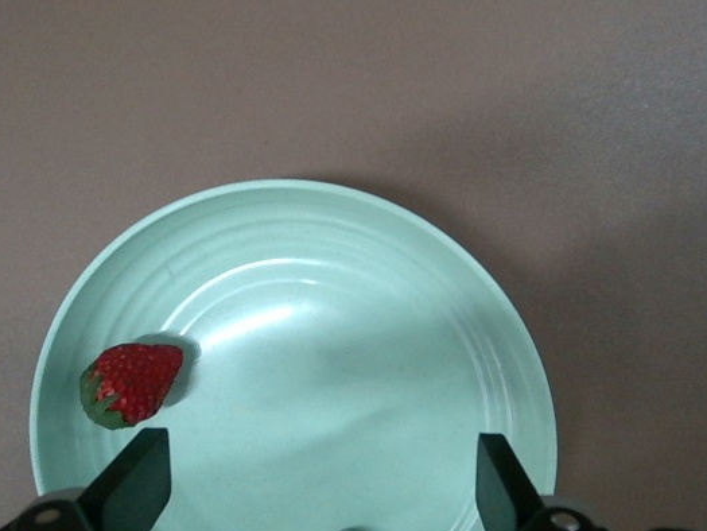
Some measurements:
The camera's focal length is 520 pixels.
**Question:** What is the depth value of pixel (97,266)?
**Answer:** 7.6 inches.

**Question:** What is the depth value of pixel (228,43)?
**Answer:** 8.3 inches.

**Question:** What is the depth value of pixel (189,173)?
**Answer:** 8.5 inches.

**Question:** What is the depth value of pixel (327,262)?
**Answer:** 8.1 inches.

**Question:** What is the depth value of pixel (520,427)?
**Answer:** 7.5 inches.

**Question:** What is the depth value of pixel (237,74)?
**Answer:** 8.3 inches.

